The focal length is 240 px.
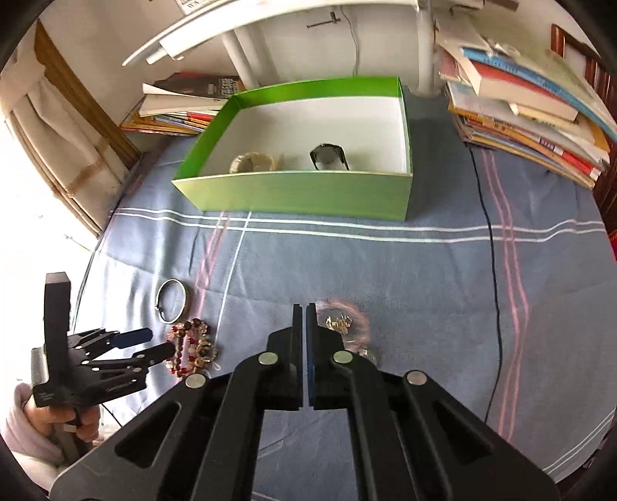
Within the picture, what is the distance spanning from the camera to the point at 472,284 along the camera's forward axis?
0.191 m

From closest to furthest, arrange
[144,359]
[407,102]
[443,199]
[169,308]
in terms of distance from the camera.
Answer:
[144,359], [443,199], [169,308], [407,102]

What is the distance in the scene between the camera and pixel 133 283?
30.2 centimetres

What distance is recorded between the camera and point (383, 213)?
23.4 cm

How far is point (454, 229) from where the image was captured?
0.218 metres

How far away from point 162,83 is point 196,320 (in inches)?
19.74

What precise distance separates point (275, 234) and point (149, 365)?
203 mm

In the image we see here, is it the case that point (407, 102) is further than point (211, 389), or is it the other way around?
point (407, 102)

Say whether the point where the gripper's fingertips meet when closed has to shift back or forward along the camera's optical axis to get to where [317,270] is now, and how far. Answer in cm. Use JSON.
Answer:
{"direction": "forward", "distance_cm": 11.1}

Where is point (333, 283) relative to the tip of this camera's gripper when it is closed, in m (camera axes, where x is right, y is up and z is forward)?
(0.026, 0.004, 0.101)

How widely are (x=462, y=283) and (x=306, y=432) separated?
0.670ft

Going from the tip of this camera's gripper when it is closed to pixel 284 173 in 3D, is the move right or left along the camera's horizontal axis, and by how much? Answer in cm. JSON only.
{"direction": "left", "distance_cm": 2.1}

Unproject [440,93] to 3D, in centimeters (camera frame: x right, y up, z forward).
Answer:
(25.7, 30.0, 32.3)

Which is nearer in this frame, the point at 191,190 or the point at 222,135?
the point at 191,190

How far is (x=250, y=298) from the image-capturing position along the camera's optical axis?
24.5 cm

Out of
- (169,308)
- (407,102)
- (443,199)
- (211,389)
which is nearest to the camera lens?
(211,389)

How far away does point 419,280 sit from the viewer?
20.9cm

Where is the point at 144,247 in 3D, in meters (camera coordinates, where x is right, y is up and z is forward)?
(-0.268, 0.005, 0.329)

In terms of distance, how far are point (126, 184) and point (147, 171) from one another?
0.202 feet

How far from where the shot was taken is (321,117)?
33.7 cm

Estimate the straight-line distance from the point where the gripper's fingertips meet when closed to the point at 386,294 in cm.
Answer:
11.2

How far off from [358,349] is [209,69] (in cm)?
61.9

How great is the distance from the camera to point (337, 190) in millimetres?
216

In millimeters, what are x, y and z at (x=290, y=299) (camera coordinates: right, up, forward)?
(-15, -49, 234)

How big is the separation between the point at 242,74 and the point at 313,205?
1.147 feet

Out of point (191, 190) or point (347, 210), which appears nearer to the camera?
point (347, 210)

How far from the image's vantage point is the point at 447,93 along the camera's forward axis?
1.017 feet
